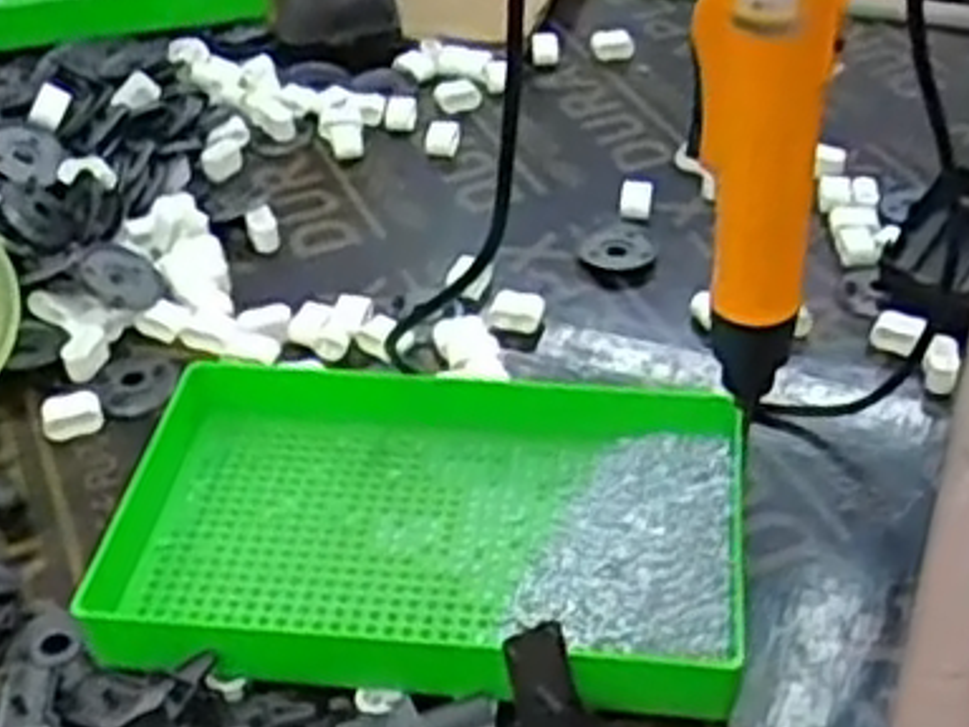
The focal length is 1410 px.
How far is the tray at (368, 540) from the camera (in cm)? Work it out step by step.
Edges: (113, 511), (747, 562)
Actual size ≈ 25.8 cm
Apparent size = √((747 − 113)² + (562 − 511)²) = 636 px
Depth = focal length × actual size / apparent size = 1410 × 25.8 / 636 = 57.2 cm
